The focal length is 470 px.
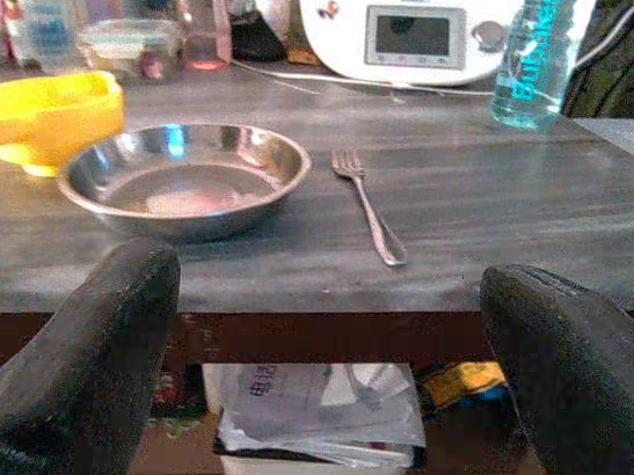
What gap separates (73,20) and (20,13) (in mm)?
64

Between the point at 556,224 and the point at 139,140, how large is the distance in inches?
12.24

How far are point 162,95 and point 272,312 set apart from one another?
1.348ft

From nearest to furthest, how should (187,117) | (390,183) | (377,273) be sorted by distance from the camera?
(377,273), (390,183), (187,117)

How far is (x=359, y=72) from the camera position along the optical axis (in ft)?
1.97

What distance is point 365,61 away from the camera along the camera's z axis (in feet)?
1.97

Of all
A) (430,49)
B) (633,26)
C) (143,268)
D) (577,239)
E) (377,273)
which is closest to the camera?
(143,268)

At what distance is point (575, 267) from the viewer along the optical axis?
0.29m

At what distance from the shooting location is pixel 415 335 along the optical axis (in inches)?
10.92

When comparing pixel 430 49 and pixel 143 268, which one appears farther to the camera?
pixel 430 49

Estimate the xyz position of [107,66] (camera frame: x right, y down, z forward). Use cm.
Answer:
(-25.8, -21.1, 56.6)

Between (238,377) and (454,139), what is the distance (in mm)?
537

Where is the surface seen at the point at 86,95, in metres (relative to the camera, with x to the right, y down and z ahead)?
(-0.196, -0.121, 0.390)

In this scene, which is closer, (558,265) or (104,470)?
(104,470)

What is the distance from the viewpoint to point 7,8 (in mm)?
617

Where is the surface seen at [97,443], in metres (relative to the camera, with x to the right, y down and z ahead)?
(-0.030, 0.028, 0.064)

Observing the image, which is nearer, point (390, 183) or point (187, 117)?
point (390, 183)

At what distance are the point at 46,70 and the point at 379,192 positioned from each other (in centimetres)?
53.1

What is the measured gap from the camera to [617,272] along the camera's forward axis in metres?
0.28

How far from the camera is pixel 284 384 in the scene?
2.567 ft

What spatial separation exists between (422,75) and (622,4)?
382 millimetres

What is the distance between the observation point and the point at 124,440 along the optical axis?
7.3 cm

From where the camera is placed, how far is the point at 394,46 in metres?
0.60
